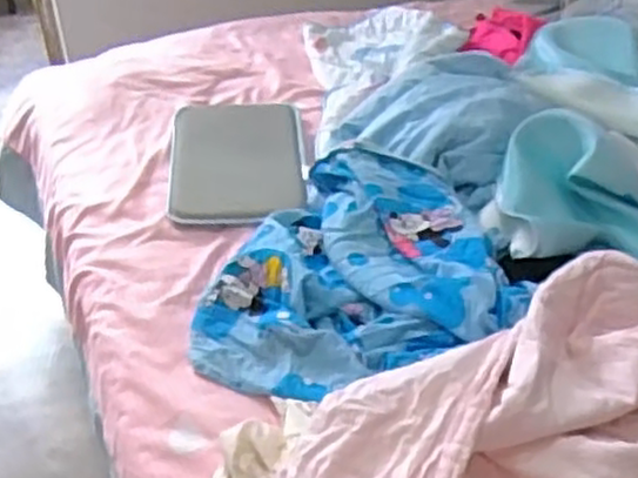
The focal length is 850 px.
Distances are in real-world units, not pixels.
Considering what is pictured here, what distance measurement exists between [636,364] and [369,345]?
1.071 feet

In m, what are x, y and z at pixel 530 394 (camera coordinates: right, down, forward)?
(0.235, 0.172, 0.930)

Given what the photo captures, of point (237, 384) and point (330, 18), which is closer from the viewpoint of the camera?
point (237, 384)

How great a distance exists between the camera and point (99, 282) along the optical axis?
135.1cm

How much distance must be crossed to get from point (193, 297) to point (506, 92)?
70.2 cm

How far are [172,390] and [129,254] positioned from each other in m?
0.311

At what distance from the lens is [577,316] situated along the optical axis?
107.3 centimetres

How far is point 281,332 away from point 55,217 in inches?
25.24

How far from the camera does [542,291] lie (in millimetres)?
1055

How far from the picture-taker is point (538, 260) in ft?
4.049

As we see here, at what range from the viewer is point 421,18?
2.022 metres

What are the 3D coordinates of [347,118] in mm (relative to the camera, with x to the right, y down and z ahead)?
(52, -221, 1569)

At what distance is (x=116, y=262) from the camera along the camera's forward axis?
53.89 inches

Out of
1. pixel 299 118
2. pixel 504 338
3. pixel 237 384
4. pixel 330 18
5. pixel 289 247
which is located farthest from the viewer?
pixel 330 18

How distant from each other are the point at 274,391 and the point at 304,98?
883 mm

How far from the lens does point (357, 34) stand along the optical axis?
203.2 centimetres

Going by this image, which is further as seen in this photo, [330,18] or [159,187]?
[330,18]

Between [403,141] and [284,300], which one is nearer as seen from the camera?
[284,300]

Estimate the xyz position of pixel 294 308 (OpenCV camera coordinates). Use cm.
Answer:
(-3.4, 9.6, 117.5)

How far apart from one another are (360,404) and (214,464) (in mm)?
213

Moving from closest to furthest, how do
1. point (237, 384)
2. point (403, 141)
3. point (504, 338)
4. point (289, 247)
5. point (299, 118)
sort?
point (504, 338) → point (237, 384) → point (289, 247) → point (403, 141) → point (299, 118)

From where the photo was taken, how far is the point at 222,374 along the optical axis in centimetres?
113.9

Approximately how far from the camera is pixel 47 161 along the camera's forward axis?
5.731 feet
